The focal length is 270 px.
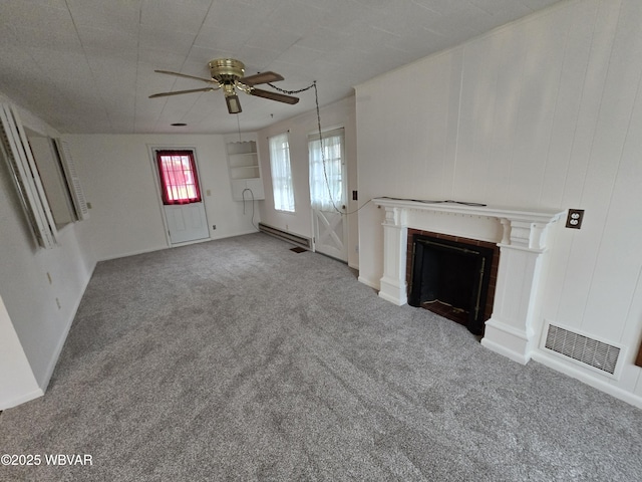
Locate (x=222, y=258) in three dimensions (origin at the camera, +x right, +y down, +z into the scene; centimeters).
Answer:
(-179, 32, 491)

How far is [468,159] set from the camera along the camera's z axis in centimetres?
220

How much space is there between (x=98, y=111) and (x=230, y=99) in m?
2.36

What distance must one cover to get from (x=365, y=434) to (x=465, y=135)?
2.24 m

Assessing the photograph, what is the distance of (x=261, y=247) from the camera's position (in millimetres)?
5461

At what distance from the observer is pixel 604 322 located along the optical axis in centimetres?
174

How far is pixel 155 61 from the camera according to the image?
201 cm

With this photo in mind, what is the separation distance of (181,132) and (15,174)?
3453 mm

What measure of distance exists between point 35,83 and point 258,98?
193 centimetres

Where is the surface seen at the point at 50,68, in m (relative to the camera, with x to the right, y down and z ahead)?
(-2.00, -1.27, 2.01)

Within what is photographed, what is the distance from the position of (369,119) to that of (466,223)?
148cm

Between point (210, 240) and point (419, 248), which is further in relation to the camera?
point (210, 240)

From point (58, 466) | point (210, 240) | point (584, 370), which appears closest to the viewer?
point (58, 466)

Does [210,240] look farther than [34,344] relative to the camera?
Yes

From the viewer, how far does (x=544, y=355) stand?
2.02 metres

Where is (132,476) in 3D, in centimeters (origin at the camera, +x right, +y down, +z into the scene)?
(-96, 120, 138)

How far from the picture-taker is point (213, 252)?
5309 millimetres

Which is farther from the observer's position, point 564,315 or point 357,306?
point 357,306

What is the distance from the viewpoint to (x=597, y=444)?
56.5 inches

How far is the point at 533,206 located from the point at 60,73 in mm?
3674

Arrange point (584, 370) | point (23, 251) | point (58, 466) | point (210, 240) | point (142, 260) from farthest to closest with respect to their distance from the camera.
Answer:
point (210, 240), point (142, 260), point (23, 251), point (584, 370), point (58, 466)

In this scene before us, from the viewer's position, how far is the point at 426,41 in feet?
6.49

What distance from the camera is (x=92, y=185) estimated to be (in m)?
4.85
